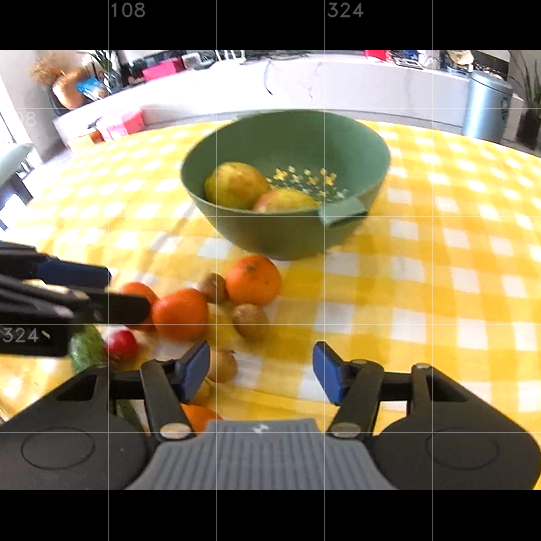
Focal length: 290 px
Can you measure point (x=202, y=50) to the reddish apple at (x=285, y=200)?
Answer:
around 1.909 m
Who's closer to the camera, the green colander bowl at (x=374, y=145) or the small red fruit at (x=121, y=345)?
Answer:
the small red fruit
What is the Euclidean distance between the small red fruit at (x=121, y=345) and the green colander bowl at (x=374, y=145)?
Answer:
around 0.294 m
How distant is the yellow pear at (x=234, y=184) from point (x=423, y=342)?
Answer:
around 0.211 m
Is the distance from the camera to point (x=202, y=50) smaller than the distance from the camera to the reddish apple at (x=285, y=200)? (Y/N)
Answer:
N
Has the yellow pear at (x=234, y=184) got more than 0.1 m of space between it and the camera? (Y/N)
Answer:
Y
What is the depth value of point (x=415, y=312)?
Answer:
around 0.218 m
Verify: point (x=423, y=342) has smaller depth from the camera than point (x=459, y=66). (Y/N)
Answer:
Y
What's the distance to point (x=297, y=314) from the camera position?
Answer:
around 0.232 m
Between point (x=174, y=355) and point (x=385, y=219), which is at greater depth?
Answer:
point (x=385, y=219)
